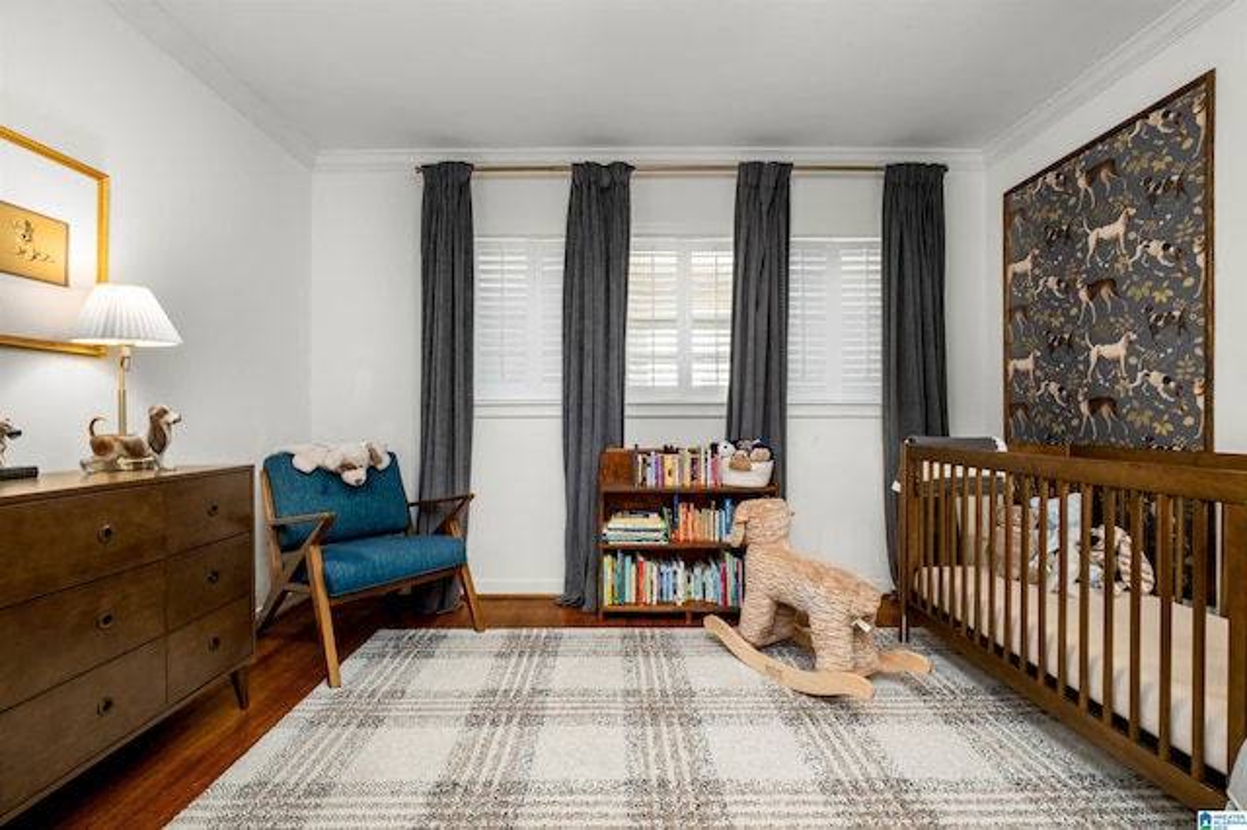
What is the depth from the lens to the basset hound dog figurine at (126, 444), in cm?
189.7
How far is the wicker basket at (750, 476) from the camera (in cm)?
310.4
